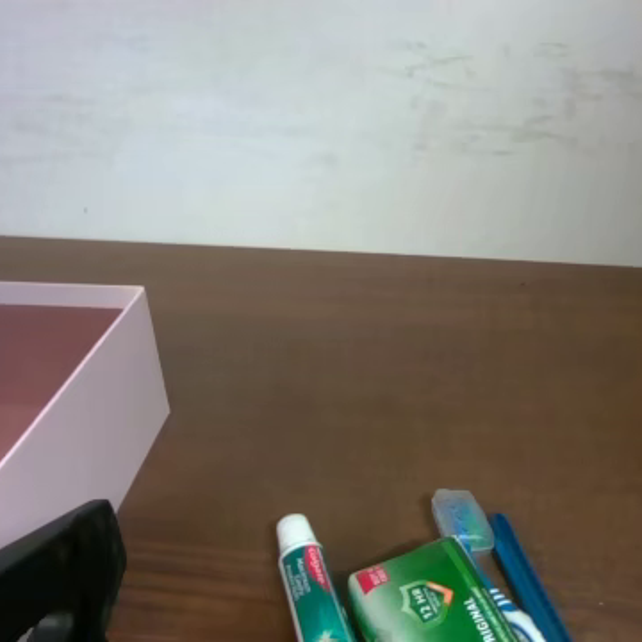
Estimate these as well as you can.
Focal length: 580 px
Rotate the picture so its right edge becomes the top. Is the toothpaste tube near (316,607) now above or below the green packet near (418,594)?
Below
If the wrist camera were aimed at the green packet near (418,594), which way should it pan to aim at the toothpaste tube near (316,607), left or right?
Left
